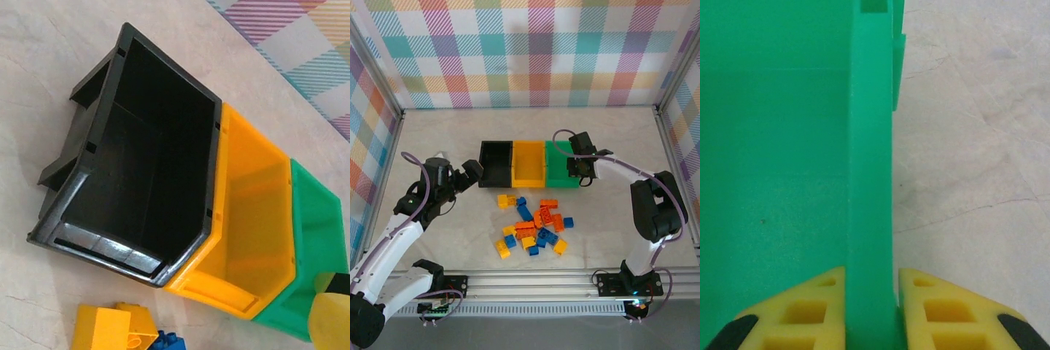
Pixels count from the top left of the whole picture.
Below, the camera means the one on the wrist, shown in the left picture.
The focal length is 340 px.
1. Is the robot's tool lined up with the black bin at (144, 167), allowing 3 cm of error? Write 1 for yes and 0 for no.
0
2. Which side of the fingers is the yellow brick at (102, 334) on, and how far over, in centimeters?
Left: 2.7 cm
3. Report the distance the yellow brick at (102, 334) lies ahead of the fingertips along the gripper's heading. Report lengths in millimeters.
108 mm
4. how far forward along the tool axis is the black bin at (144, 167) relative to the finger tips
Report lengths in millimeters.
250 mm
